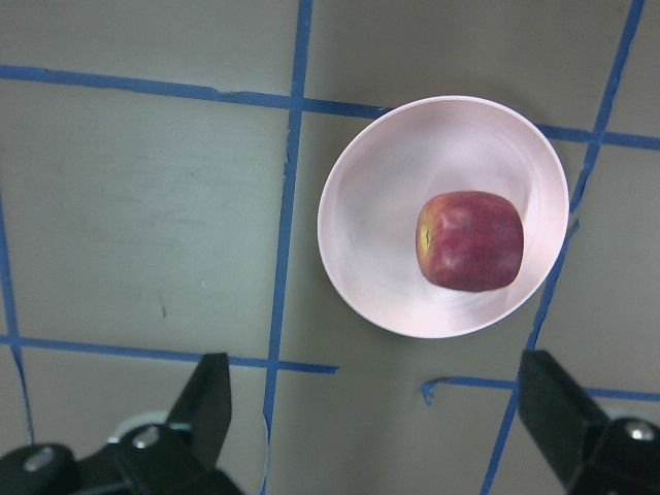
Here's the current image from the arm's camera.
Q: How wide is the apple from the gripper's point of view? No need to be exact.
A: Approximately 7 centimetres.
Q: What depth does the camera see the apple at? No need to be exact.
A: Approximately 32 centimetres.
